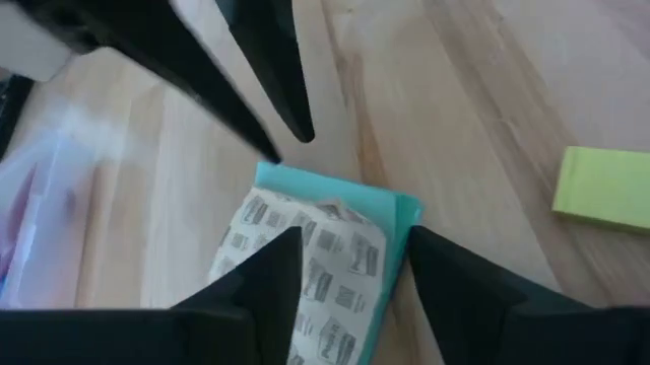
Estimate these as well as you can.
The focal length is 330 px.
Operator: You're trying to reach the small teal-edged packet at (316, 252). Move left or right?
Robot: Left, as far as I can tell.
